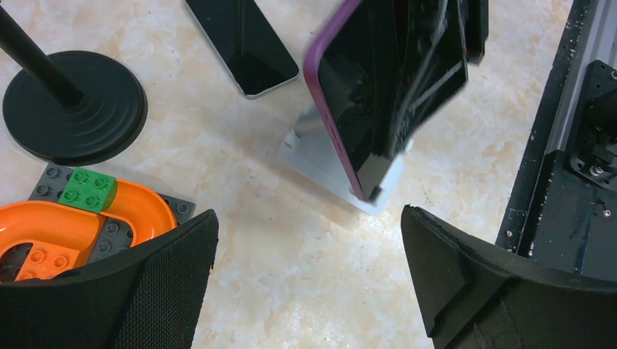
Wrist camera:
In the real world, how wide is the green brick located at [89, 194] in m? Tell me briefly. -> roughly 0.036m
